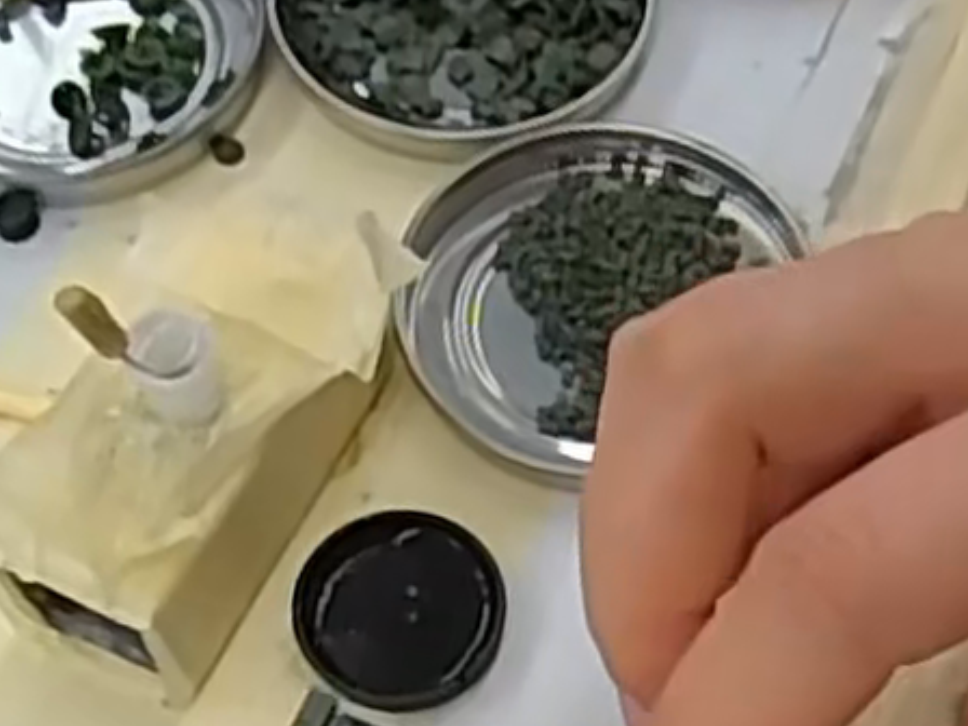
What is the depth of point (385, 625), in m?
0.272
